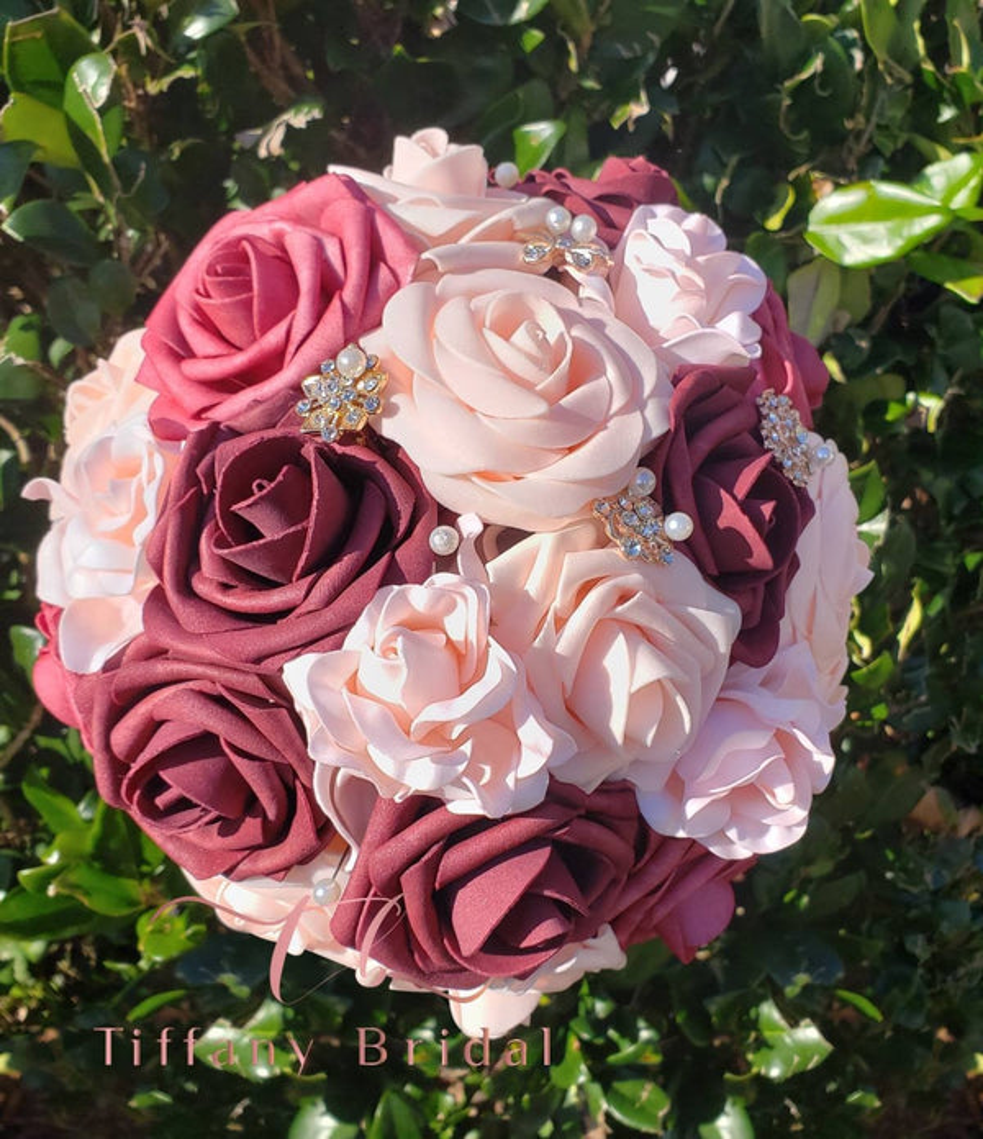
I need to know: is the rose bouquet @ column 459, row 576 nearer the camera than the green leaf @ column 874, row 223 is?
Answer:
Yes.
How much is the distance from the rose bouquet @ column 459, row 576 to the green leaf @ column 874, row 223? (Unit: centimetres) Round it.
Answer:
23 cm.
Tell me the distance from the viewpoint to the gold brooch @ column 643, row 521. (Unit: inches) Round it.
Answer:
16 in.
